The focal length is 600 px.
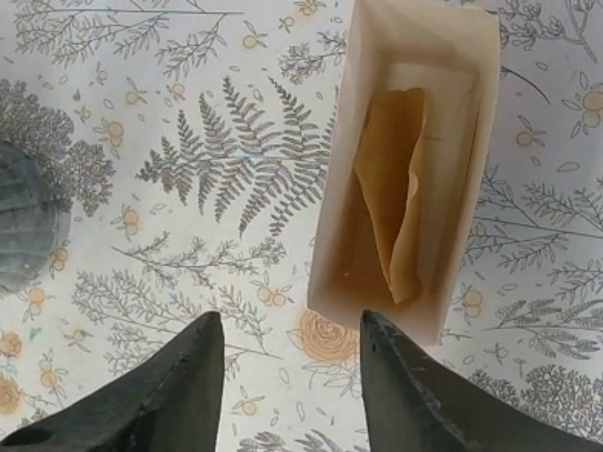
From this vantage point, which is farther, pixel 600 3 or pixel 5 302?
pixel 5 302

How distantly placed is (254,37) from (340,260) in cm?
17.9

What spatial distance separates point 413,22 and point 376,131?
5.5 centimetres

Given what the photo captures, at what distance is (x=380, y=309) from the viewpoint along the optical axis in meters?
0.258

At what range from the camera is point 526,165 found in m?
0.350

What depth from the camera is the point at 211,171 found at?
0.393 metres

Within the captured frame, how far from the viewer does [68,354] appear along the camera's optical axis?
16.62 inches

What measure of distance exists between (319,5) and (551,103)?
150mm

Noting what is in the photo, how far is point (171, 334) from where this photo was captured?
40.4cm

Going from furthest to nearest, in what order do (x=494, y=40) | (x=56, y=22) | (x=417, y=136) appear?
1. (x=56, y=22)
2. (x=417, y=136)
3. (x=494, y=40)

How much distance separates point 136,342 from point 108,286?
0.043 metres

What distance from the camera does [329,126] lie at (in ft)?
1.229

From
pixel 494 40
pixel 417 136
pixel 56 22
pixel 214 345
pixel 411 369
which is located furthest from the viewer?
pixel 56 22

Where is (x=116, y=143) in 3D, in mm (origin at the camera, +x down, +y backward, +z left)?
(-55, -408, 125)

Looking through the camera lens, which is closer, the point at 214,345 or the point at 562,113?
the point at 214,345

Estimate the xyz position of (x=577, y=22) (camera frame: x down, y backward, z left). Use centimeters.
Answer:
(-11.4, -34.2, -15.5)

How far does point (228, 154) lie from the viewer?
1.281ft

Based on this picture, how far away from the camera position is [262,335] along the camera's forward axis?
0.390 m

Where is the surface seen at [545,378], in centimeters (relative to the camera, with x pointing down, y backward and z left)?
(9.0, -35.2, -14.4)

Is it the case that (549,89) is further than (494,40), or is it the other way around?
(549,89)

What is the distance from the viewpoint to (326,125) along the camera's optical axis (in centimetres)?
37.5

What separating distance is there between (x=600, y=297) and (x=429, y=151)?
12.9 centimetres

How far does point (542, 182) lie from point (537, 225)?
2.5 cm
